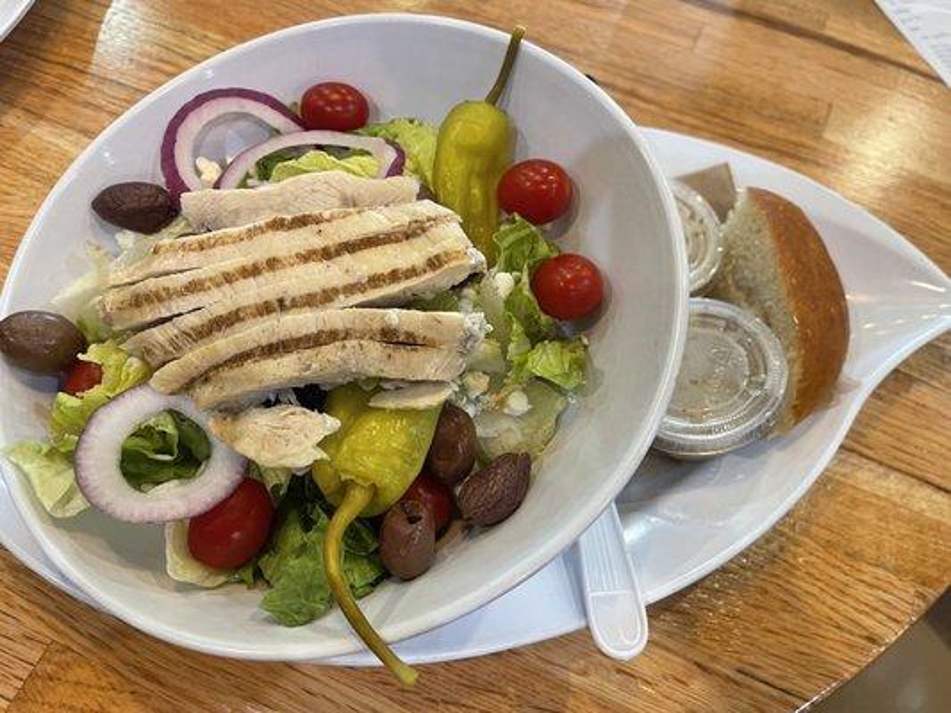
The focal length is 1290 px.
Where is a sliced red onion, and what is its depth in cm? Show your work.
Pixel: (305, 139)
Edges: (222, 173), (389, 145)
Size in pixels = sqrt((389 - 222)**2 + (173 - 145)**2) = 169 px
True size ~ 6.7 cm
Depth = focal length * true size / size in pixels = 1290 * 6.7 / 169 = 51.1 cm
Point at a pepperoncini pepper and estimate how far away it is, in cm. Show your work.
Pixel: (366, 487)
Edges: (366, 644), (370, 394)
Size in pixels = sqrt((370 - 366)**2 + (644 - 394)**2) = 250 px
True size ~ 8.6 cm
Depth = focal length * true size / size in pixels = 1290 * 8.6 / 250 = 44.4 cm
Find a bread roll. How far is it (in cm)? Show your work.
Pixel: (787, 293)
Edges: (750, 189), (825, 401)
Size in pixels = sqrt((825 - 750)**2 + (401 - 189)**2) = 225 px
True size ~ 9.5 cm
Depth = focal length * true size / size in pixels = 1290 * 9.5 / 225 = 54.5 cm
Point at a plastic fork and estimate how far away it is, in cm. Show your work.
Pixel: (612, 589)
Edges: (600, 516), (625, 660)
Size in pixels = sqrt((625 - 600)**2 + (660 - 516)**2) = 146 px
True size ~ 5.4 cm
Depth = focal length * true size / size in pixels = 1290 * 5.4 / 146 = 47.7 cm
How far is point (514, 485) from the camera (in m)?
0.452
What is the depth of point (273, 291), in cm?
44.8
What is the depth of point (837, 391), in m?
0.533
